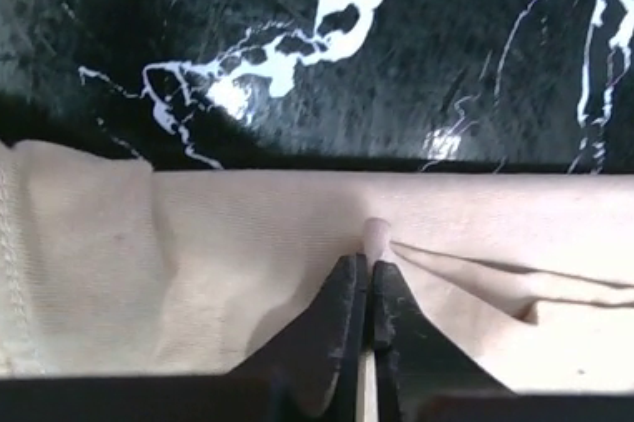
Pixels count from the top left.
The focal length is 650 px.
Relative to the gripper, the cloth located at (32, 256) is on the left.
